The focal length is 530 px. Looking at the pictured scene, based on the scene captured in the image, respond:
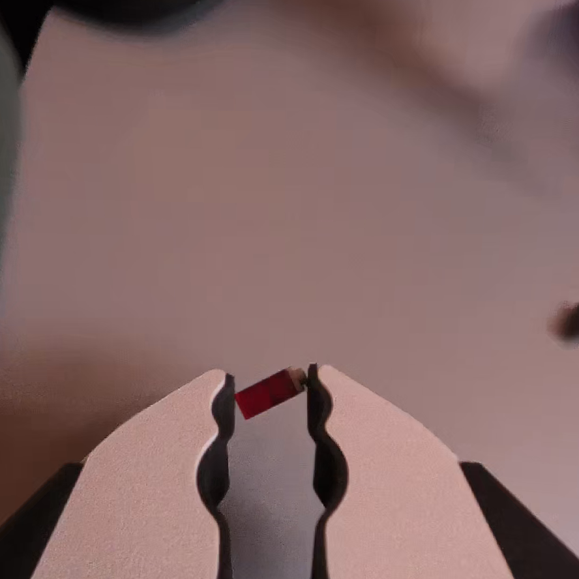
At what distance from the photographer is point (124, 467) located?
0.088 metres

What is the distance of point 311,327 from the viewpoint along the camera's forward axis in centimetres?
20.9

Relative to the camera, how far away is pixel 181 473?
0.086 metres

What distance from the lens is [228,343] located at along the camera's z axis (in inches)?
8.11

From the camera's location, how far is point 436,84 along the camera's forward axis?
26.8 centimetres
